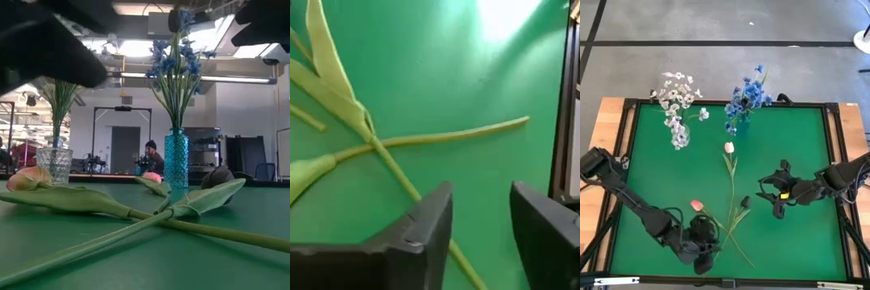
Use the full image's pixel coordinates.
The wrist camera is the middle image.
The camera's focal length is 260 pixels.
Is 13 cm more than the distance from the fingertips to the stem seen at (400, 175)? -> yes
